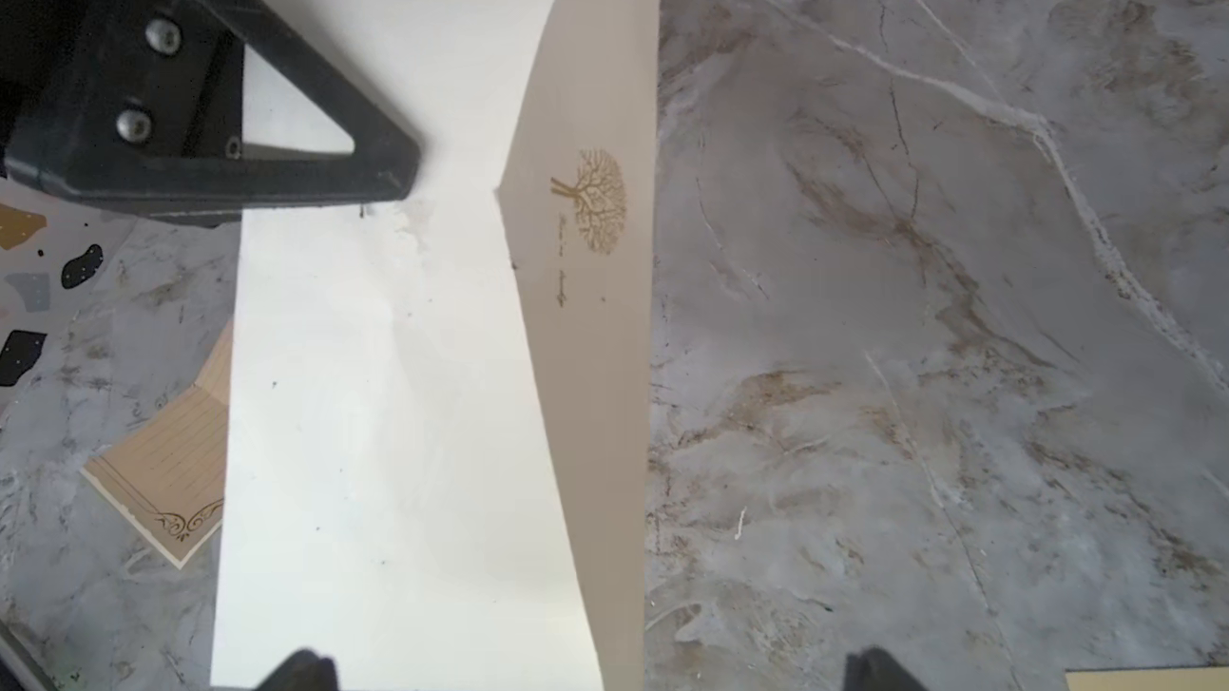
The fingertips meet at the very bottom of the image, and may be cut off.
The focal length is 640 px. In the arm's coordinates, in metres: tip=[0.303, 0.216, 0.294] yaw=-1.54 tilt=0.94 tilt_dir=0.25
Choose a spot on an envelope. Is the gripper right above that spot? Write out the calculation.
Envelope: at (432, 541)
Going straight down, the gripper lands at: (751, 655)
Offset right in the picture ≈ -0.058 m
Offset up in the picture ≈ 0.027 m
Picture right, in the arm's axes = (cos(yaw), sin(yaw)) = (cos(-1.54), sin(-1.54)) = (0.031, -1.000)
Picture up, in the arm's axes = (-sin(yaw), cos(yaw)) = (1.000, 0.031)
Move = offset right * picture right + offset up * picture up = -0.058 * (0.031, -1.000) + 0.027 * (1.000, 0.031) = (0.025, 0.059) m
New position = tip + move = (0.303, 0.216) + (0.025, 0.059) = (0.328, 0.275) m
Distance to move = sqrt(0.025^2 + 0.059^2) = 0.064 m
Lined up (within 0.02 m)? 0.064 >= 0.02, so no
